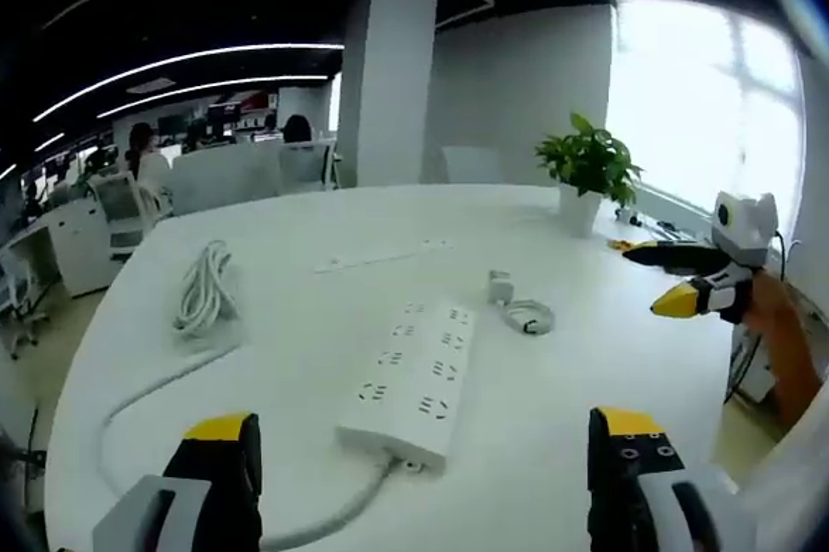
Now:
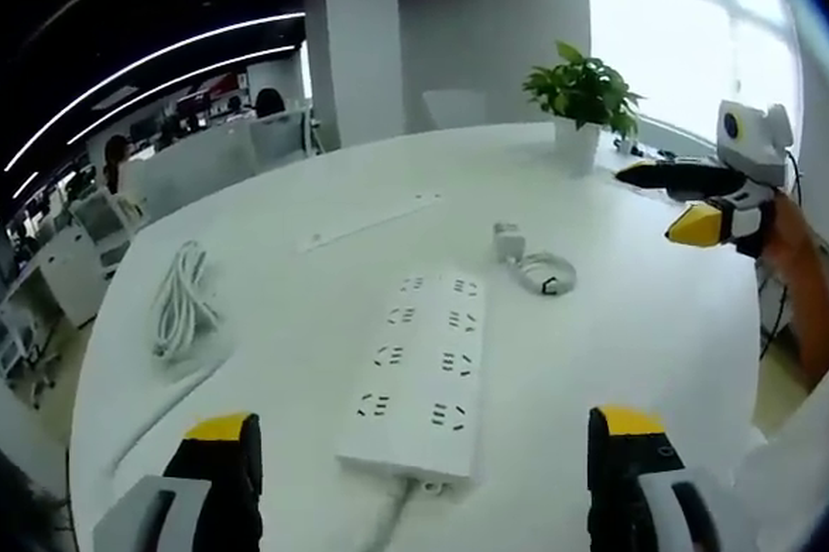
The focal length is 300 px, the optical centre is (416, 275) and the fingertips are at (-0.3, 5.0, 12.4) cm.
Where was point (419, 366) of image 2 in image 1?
[414, 368]
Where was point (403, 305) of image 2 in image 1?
[405, 323]
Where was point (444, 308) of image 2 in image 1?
[439, 329]
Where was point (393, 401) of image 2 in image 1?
[389, 390]
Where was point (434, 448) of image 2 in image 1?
[419, 428]
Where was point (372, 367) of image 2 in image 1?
[374, 364]
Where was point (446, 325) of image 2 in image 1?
[439, 342]
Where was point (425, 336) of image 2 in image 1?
[421, 348]
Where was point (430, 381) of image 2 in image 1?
[421, 380]
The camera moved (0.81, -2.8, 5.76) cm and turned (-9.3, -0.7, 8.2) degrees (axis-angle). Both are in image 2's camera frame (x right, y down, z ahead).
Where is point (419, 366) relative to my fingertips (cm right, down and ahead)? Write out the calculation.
Same point in image 1: (414, 368)
Lens distortion: small
Without the rotation = (414, 368) rotated by (9.3, 0.7, -8.2) degrees = (427, 316)
Parallax in y = 316 - 366 = -50 px
Pixels from centre = 316 - 275 = 41 px
Depth = (focal length × move down - pixels from centre × move ahead) / parallax = (300 × (-2.8) - 41 × 5.76) / (-50) = (-840 - 236.16) / (-50) = -1076.16 / (-50) = 21.5 cm
Right of the camera ≈ 0.2 cm
Down from the camera ≈ 6.8 cm
From the fingertips = (right, down, depth) - fingertips = (0.2, 6.8, 21.5) - (-0.3, 5.0, 12.4) = (0.5, 1.8, 9.1) cm
Would closing now pinch that exact spot? no
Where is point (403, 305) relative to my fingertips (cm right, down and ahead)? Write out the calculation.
Same point in image 1: (405, 323)
Lens distortion: small
Without the rotation = (405, 323) rotated by (9.3, 0.7, -8.2) degrees = (412, 275)
Parallax in y = 275 - 305 = -30 px
Pixels from centre = 275 - 275 = 0 px
Depth = (focal length × move down - pixels from centre × move ahead) / parallax = (300 × (-2.8) - 0 × 5.76) / (-30) = (-840 - 0) / (-30) = -840 / (-30) = 28.0 cm
Right of the camera = (x - centre x) × depth / focal length = (403 - 416) × 28.0 / 300 = -1.2 cm
Down from the camera = (y - centre y) × depth / focal length = (305 - 275) × 28.0 / 300 = 2.8 cm
From the fingertips = (right, down, depth) - fingertips = (-1.2, 2.8, 28.0) - (-0.3, 5.0, 12.4) = (-0.9, -2.2, 15.6) cm
Would closing now pinch that exact spot? no
